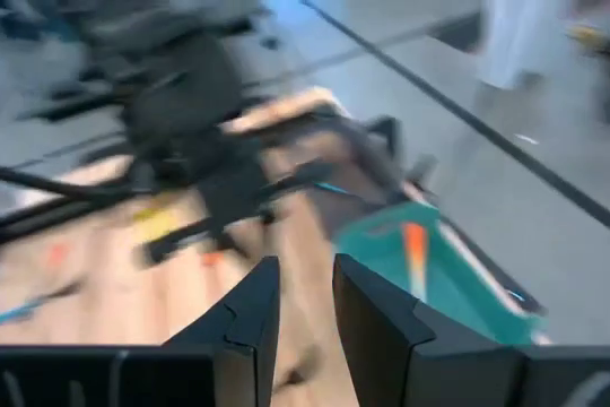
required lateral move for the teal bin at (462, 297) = right
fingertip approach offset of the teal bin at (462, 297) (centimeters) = 28.3
